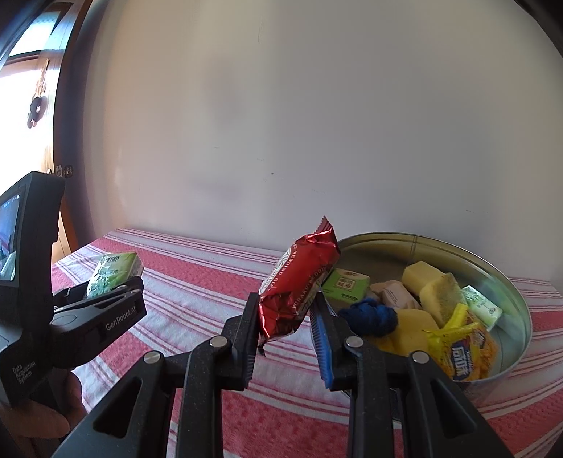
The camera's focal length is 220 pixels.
The surface at (266,291) or the surface at (435,78): which one is nearer the camera? the surface at (266,291)
What distance separates the surface at (316,307) from the camera? [cm] about 10.1 centimeters
Who is nearer to the camera, the surface at (332,355) or the surface at (221,210)? the surface at (332,355)
What's the as-the-crow-flies distance from the surface at (332,355) to the surface at (316,307)? [cm] about 3.2 centimeters
What is the depth value of the surface at (408,202)? [cm] about 33.7 centimeters
I'd like the distance from the camera to the surface at (296,179). [cm] about 38.3 centimeters
In the actual world, the surface at (435,78) is how far from the surface at (296,179)? [cm] about 31.8 centimeters
